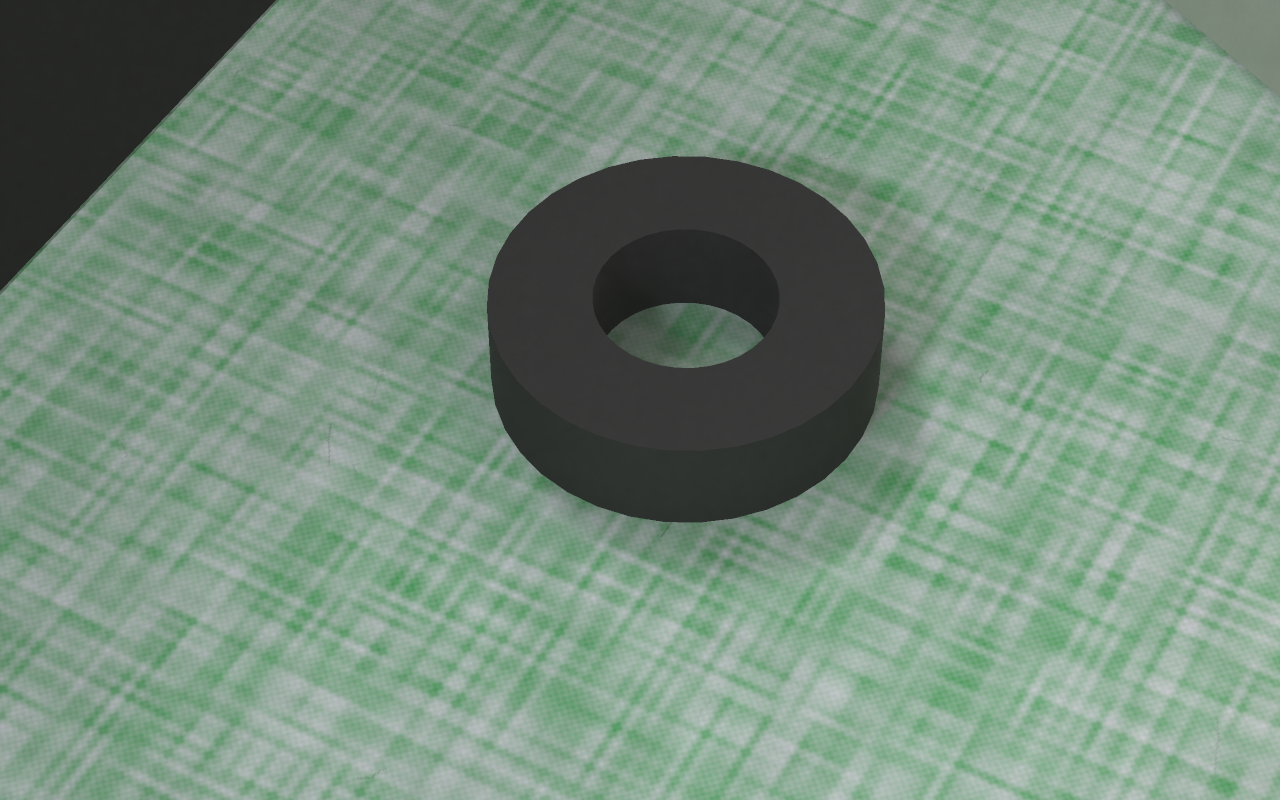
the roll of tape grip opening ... 0.066 m
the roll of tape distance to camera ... 0.499 m
